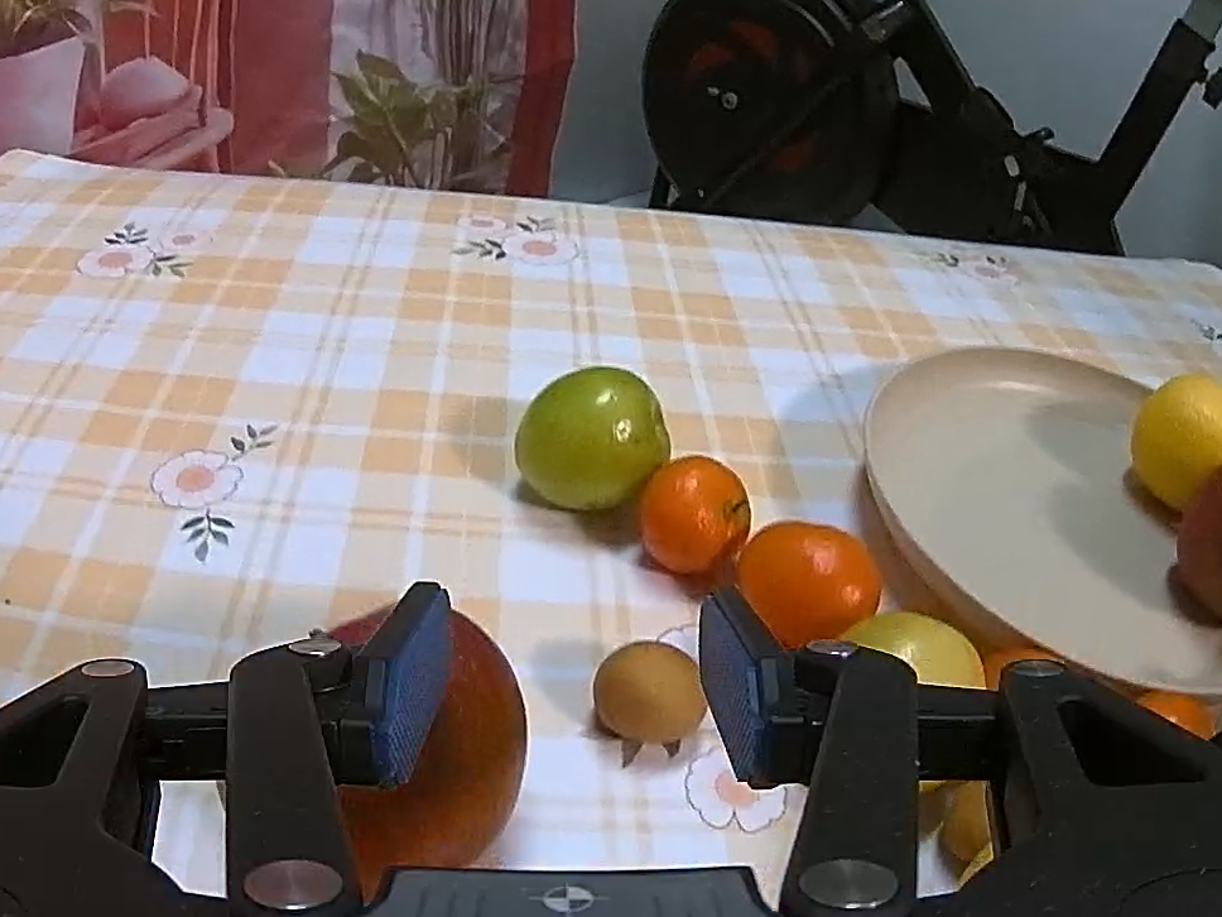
1. If a finger tracing straight across the picture must touch the green round fruit at pixel (592, 431) before the yellow lemon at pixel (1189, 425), does it start from the right or left?
Left
2. From the camera's viewpoint, on which side of the green round fruit at pixel (592, 431) is the yellow lemon not located: right or left?
Left
3. In a left-to-right scan of the image, is the round cream-coloured plate at pixel (992, 454) met after or before the midpoint?
After
